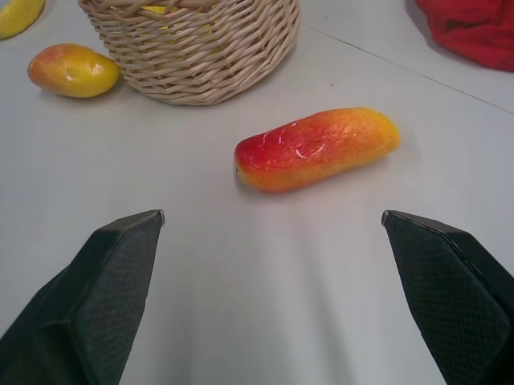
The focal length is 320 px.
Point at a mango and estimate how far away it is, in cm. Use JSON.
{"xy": [327, 143], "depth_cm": 21.4}
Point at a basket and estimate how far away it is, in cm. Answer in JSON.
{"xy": [182, 51], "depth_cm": 25.0}
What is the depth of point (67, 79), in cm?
31.2
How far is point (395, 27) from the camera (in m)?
0.327
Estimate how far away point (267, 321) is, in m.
0.194
